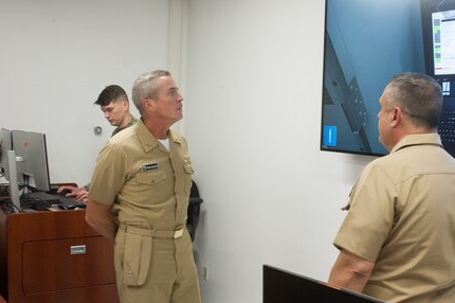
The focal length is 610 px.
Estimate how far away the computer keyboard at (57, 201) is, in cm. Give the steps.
Edge pixels: (22, 203), (83, 203)
Actual size ≈ 39.0 cm
Apparent size = 83 - 22 = 61 px
Depth = focal length × actual size / apparent size = 610 × 39.0 / 61 = 390.0 cm
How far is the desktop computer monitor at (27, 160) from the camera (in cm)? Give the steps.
Edge pixels: (34, 131), (39, 189)
Actual size ≈ 35.7 cm
Apparent size = √((39 - 34)² + (189 - 131)²) = 58 px
Depth = focal length × actual size / apparent size = 610 × 35.7 / 58 = 375.5 cm
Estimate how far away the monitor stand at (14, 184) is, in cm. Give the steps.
Edge pixels: (10, 150), (16, 211)
Actual size ≈ 34.8 cm
Apparent size = √((16 - 10)² + (211 - 150)²) = 61 px
Depth = focal length × actual size / apparent size = 610 × 34.8 / 61 = 348.0 cm
